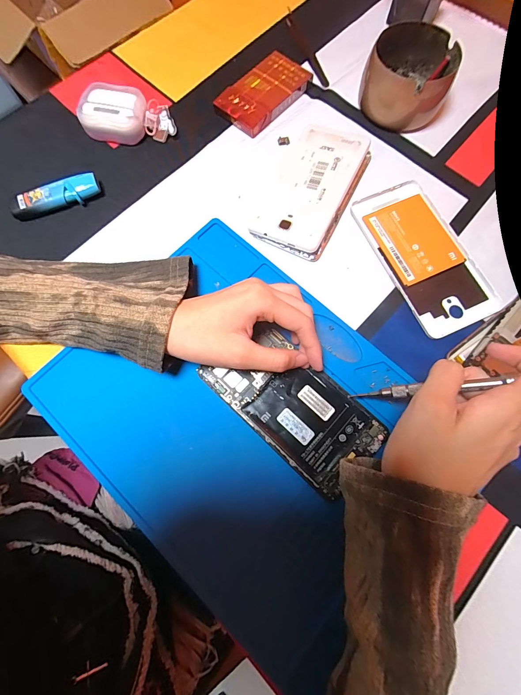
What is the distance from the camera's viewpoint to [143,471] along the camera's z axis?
9.52 inches

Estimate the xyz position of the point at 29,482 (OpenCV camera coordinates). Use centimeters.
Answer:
(-28.5, 16.7, 38.6)

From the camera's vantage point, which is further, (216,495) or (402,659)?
(216,495)

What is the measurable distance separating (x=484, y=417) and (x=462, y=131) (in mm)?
327

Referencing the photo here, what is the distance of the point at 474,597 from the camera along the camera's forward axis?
0.22 metres

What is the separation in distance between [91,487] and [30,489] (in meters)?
0.07

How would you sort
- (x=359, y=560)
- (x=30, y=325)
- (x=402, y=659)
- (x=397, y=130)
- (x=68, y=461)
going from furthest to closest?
(x=68, y=461), (x=397, y=130), (x=30, y=325), (x=359, y=560), (x=402, y=659)

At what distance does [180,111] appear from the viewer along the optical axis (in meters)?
0.34

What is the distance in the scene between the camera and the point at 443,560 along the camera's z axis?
16.8 centimetres

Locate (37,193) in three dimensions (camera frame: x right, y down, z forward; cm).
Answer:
(-21.1, -14.6, 29.6)

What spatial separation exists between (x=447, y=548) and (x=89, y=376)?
27.7cm

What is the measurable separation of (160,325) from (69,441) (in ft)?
0.41

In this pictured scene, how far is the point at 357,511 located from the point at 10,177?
45.6 centimetres

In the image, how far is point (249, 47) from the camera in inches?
14.63

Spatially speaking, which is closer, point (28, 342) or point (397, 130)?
point (28, 342)

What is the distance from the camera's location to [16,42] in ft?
2.19

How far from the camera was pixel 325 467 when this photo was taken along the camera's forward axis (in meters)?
0.24

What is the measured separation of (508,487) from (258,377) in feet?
0.69

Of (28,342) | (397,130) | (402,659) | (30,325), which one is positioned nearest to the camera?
(402,659)

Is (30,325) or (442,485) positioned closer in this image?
(442,485)

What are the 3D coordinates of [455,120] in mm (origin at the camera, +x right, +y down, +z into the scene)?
(210, -244, 335)

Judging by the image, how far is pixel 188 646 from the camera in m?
0.35

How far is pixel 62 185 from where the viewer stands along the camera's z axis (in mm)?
297
